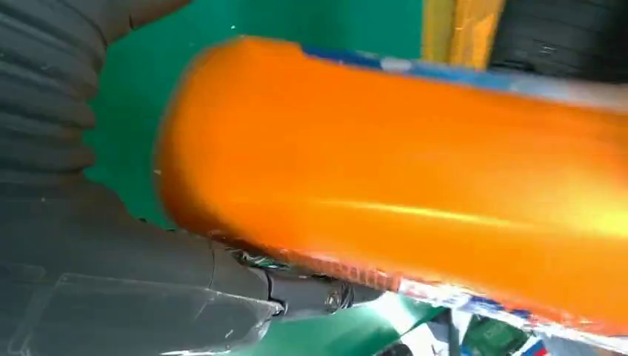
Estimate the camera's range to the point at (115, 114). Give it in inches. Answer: 8 inches
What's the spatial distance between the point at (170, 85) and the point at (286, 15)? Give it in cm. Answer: 9 centimetres
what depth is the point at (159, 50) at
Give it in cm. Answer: 19 centimetres
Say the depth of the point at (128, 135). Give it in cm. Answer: 22 centimetres
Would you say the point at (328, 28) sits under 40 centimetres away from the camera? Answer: yep
